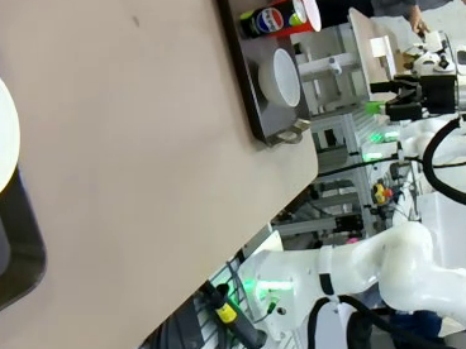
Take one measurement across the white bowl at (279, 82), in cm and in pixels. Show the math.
Physical span ≈ 10.4 cm
Opposite edges: (273, 57), (285, 107)
Apparent span = √((285 − 273)² + (107 − 57)²) = 51 px
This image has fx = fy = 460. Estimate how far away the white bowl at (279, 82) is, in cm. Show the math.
Depth = focal length × physical span ÷ apparent span = 460 × 10.4 ÷ 51 = 93.8 cm
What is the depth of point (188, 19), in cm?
64.6
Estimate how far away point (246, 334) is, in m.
0.891
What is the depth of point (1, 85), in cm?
28.7
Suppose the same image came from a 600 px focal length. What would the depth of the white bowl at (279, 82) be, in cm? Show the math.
Depth = focal length × physical span ÷ apparent span = 600 × 10.4 ÷ 51 = 122.4 cm
